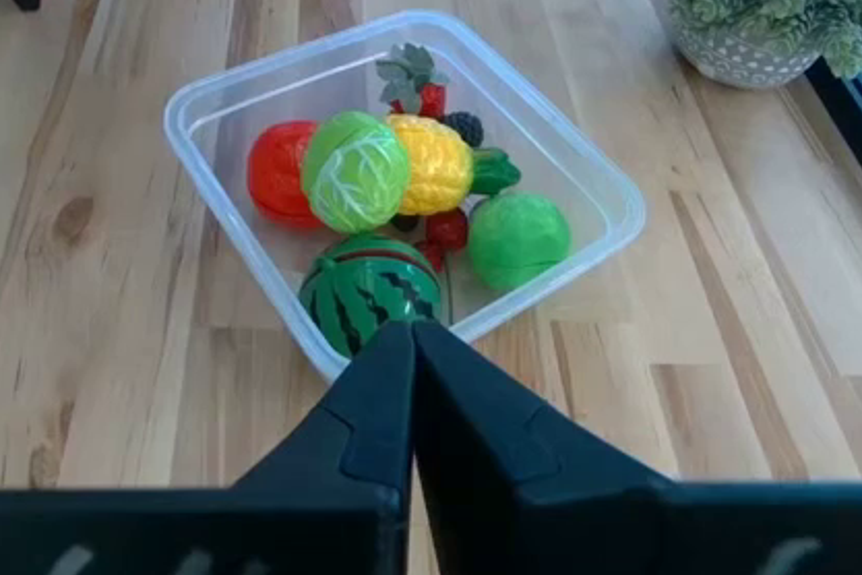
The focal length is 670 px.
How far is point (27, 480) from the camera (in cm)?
27.9
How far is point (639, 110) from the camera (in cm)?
46.6
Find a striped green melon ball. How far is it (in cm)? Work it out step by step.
Location: (356, 162)
Endpoints: (328, 224), (380, 121)
Apparent span = √((380 - 328)² + (224 - 121)²) = 115 px
Physical span ≈ 5.0 cm
Depth = focal length × physical span / apparent span = 670 × 5.0 / 115 = 29.1 cm
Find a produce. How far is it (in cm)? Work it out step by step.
Location: (517, 222)
Endpoints: (471, 262), (558, 209)
Apparent span = √((558 - 471)² + (262 - 209)²) = 102 px
Physical span ≈ 4.9 cm
Depth = focal length × physical span / apparent span = 670 × 4.9 / 102 = 32.2 cm
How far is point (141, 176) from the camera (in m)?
0.383
